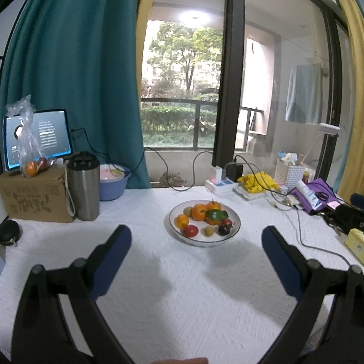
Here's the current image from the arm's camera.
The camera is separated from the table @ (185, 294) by 24.2 cm.
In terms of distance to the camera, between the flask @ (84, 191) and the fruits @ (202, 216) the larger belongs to the fruits.
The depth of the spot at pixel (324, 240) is 32.6 cm.
